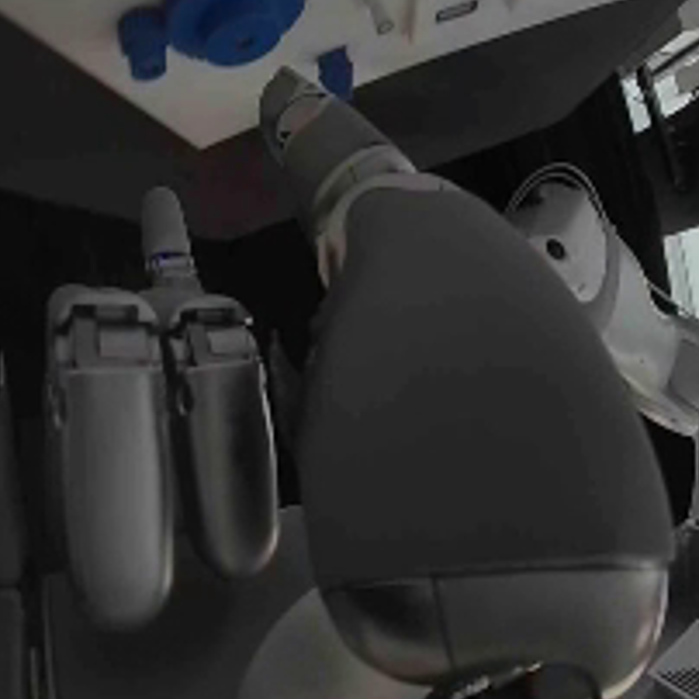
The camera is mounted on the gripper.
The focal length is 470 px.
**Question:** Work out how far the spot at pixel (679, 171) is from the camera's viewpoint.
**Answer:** 1334 millimeters

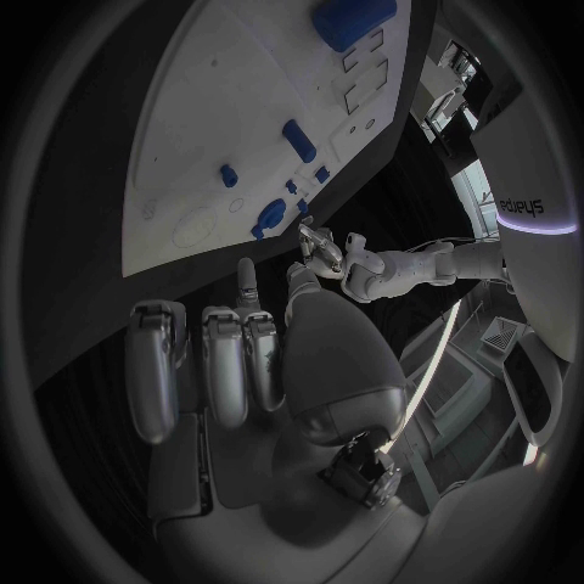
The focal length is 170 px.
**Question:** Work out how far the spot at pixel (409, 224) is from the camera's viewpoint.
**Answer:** 1276 millimeters

